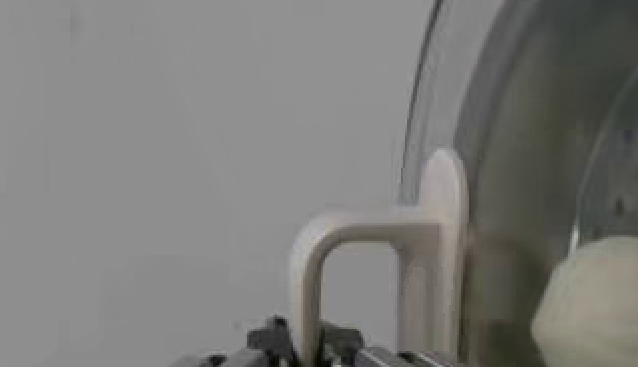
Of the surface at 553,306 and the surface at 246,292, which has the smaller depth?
the surface at 553,306
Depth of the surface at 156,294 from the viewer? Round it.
0.50 meters
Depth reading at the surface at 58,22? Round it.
0.48 meters
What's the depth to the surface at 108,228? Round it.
0.49 meters
